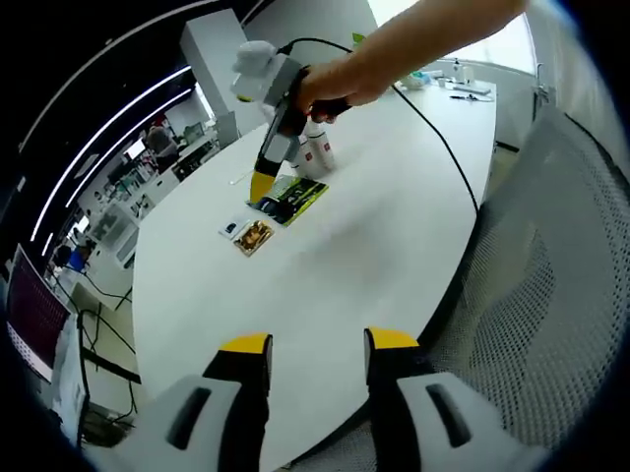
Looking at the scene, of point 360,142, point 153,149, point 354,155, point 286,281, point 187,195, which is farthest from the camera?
point 153,149

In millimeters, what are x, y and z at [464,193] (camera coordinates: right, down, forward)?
(228, -68, 262)

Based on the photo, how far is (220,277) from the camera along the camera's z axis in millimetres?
310

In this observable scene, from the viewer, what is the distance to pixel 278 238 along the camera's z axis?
0.327 m

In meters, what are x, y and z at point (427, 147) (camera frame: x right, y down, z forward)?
(0.236, -0.192, 0.376)

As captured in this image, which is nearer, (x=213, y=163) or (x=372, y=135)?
(x=372, y=135)

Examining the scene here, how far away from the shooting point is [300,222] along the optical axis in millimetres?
335

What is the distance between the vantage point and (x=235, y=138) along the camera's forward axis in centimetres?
184.2

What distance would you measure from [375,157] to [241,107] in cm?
273.3

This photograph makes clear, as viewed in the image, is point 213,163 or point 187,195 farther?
point 213,163

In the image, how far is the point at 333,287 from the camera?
23.7 cm

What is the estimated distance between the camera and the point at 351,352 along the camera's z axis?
0.179 m

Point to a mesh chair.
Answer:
[536, 285]

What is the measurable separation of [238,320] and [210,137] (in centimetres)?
272.0

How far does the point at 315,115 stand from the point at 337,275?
200 mm

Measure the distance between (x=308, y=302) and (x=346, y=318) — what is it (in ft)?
0.166

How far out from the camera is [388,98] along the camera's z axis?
2.487ft

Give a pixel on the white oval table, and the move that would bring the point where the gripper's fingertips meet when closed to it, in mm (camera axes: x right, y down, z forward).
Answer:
[325, 265], offset (11, -13, 138)

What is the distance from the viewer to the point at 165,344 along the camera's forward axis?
244 mm
